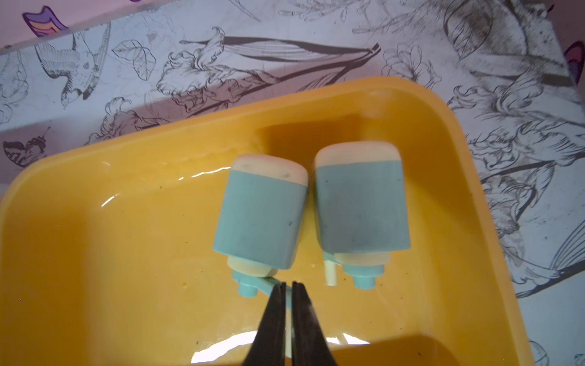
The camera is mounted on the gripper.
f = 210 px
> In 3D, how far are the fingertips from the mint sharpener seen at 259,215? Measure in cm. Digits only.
4.8
